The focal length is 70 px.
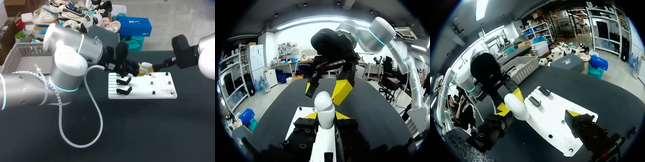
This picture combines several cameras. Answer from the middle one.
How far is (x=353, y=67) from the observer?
0.118 m

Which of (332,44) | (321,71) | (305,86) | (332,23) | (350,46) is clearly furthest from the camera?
(332,23)

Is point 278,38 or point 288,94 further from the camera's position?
point 278,38

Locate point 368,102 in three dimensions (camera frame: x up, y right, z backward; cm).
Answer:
(-9.4, 22.4, -33.2)

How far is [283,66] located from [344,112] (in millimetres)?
3320

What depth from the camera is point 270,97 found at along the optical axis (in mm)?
1563

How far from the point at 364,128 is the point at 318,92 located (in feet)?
1.038

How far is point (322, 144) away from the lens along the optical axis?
15.4 centimetres

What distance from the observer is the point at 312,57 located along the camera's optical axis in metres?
2.676

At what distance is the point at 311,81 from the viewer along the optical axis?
18.3 cm

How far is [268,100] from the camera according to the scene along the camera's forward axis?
144.7 cm

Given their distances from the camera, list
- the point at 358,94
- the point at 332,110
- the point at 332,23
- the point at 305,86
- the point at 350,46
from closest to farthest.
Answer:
the point at 332,110 → the point at 350,46 → the point at 358,94 → the point at 305,86 → the point at 332,23

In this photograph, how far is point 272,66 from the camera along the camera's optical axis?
235.0cm

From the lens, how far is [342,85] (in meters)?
0.103

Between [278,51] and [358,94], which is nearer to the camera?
[358,94]

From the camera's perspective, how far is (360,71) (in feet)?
8.889

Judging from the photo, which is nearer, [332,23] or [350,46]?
[350,46]

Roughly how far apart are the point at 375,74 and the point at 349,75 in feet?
13.168

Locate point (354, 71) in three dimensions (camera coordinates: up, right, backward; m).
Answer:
(0.025, 0.047, -0.118)

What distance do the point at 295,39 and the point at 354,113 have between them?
3.472m

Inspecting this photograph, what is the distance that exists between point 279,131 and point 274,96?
1989 mm

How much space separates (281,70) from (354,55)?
3.419m

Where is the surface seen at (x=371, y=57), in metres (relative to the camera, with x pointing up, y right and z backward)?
(1.161, 1.825, -2.404)
